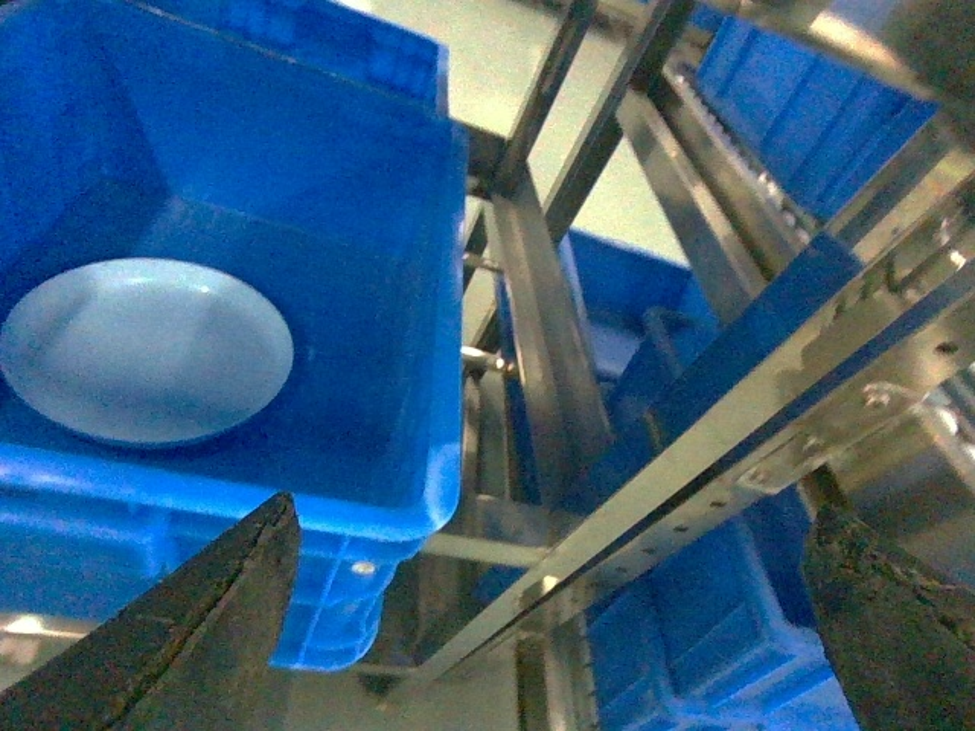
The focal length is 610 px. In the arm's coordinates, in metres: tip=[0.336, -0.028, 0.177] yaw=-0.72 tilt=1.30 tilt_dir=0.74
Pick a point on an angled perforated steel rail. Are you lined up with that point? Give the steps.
Angled perforated steel rail: pixel (732, 442)
Where the gripper would land if lowered vertically: below the picture
Error right in the picture: about 0.192 m
Error up in the picture: about 0.168 m
Picture right, in the arm's axes = (cos(yaw), sin(yaw)) = (cos(-0.72), sin(-0.72)) = (0.752, -0.659)
Picture up, in the arm's axes = (-sin(yaw), cos(yaw)) = (0.659, 0.752)
Move = error right * picture right + error up * picture up = 0.192 * (0.752, -0.659) + 0.168 * (0.659, 0.752) = (0.255, 0.000) m
Target = tip + move = (0.336, -0.028) + (0.255, 0.000) = (0.591, -0.028) m
Distance to move = sqrt(0.255^2 + 0.000^2) = 0.255 m
Lined up (within 0.02 m)? 0.255 >= 0.02, so no
